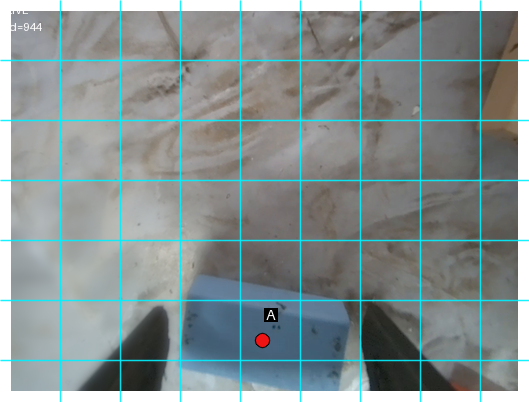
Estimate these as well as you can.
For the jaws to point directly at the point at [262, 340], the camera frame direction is down.
